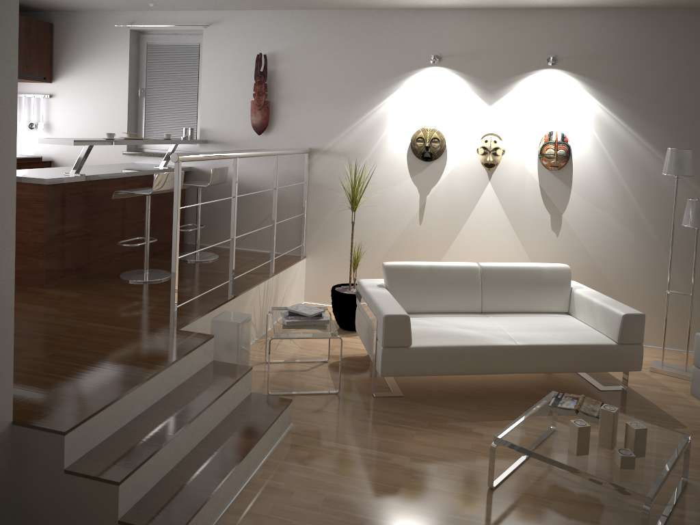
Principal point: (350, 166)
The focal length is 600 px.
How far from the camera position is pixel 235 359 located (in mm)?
3665

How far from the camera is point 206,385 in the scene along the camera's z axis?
10.4 ft

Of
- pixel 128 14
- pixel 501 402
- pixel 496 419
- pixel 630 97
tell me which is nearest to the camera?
pixel 496 419

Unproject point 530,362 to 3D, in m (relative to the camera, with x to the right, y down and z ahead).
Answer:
(1.15, 1.24, 3.80)

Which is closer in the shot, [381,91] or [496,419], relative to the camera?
[496,419]

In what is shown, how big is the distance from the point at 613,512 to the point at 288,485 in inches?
58.8

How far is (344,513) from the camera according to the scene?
2.63 meters

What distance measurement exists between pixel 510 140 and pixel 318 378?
2594mm

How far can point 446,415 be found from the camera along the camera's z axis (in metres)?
3.60

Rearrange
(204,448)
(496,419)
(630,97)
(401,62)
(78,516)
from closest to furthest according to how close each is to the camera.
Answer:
(78,516) → (204,448) → (496,419) → (630,97) → (401,62)

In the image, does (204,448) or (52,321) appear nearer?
(204,448)

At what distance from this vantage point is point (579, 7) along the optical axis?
5.02 m

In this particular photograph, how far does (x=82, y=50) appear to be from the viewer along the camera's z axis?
6341mm

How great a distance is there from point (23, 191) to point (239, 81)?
7.46ft

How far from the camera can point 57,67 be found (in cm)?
643

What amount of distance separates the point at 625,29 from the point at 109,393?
15.0ft

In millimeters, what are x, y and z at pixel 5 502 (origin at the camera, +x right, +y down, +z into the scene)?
(-1375, 1340, 2387)

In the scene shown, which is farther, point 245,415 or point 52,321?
point 52,321

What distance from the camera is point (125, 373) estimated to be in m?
2.90

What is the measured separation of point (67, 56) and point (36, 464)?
4986mm

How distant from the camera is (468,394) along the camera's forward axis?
3910 mm

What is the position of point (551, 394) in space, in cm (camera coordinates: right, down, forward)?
(114, 128, 338)

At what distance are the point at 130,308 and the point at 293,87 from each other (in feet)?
8.66
